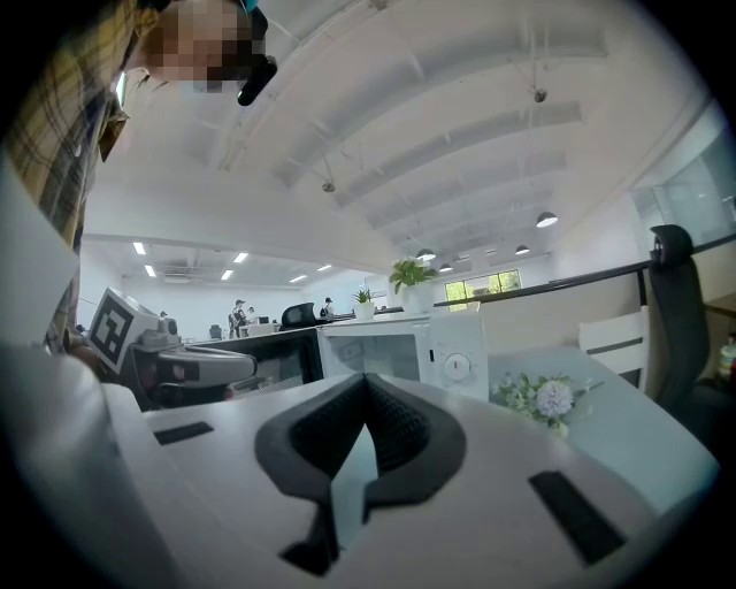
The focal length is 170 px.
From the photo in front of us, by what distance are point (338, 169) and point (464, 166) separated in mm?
2515

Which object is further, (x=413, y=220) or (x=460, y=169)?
(x=413, y=220)

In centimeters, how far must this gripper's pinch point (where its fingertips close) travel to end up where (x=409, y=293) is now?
31.1

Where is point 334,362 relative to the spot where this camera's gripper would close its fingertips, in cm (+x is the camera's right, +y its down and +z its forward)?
(-10.0, 16.6, 39.8)

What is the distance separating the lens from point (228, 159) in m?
1.867

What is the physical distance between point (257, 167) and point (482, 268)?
6659mm

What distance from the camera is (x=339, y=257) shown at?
413.3 cm

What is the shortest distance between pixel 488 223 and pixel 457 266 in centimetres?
190.4

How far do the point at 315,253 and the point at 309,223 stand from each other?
2.194 ft

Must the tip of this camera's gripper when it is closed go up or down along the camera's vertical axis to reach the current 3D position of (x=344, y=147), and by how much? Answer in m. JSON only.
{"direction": "up", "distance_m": 2.459}

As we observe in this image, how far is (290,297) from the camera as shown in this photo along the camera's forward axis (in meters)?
5.486

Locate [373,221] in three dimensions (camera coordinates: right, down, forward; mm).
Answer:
(117, -1980, 4699)

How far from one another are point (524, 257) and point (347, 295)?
19.665 ft

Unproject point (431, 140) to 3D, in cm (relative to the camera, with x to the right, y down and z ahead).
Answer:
(110.5, -265.2, 238.7)

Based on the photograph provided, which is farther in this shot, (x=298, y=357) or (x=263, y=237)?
(x=263, y=237)

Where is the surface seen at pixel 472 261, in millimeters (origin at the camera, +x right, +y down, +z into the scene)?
(3552, -1027, 5433)

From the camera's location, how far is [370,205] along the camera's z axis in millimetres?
4091

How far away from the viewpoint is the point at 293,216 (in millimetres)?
3219

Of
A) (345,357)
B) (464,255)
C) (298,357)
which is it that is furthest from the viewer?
(464,255)

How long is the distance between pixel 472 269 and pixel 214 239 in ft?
22.412

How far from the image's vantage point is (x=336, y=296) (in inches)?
221.93

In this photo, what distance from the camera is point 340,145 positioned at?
7.477 ft

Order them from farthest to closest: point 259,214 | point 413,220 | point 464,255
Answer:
point 464,255, point 413,220, point 259,214

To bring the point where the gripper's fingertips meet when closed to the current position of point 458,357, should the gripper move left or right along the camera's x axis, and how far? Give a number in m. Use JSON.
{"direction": "right", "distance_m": 0.146}

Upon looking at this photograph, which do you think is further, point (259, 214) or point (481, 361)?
point (259, 214)

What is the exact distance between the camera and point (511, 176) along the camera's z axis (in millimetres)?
2728

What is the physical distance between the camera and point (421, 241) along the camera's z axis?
5.227 metres
